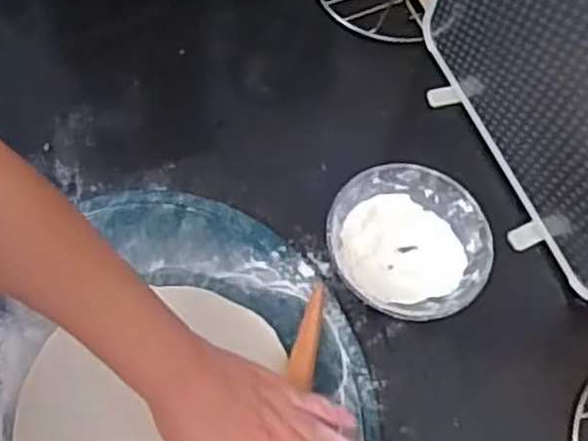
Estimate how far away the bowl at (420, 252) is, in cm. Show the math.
Edge pixels: (326, 242), (493, 242)
Actual size ≈ 13.3 cm
Size in the image = 493 − 326 = 167 px
Focal length ≈ 720 px
Distance from the camera = focal length × actual size / size in the image = 720 × 13.3 / 167 = 57.3 cm
